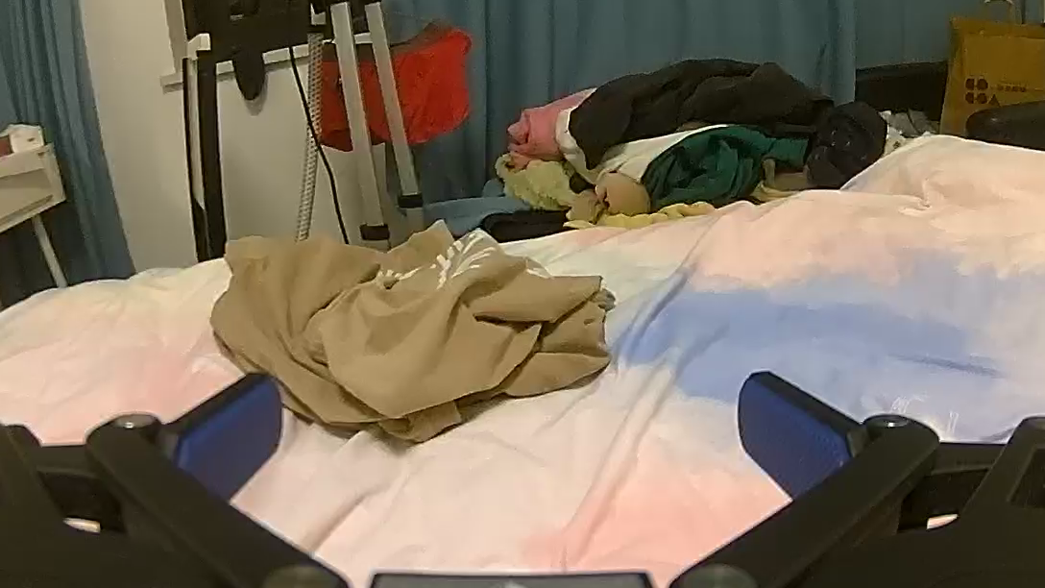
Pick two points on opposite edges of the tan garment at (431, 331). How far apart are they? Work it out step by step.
Physical span ≈ 27.3 cm
Endpoints: (225, 348), (604, 317)
Span in pixels = sqrt((604 - 225)^2 + (348 - 317)^2) = 380 px
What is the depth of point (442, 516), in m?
0.340
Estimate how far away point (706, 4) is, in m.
1.593
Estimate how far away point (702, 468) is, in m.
0.355
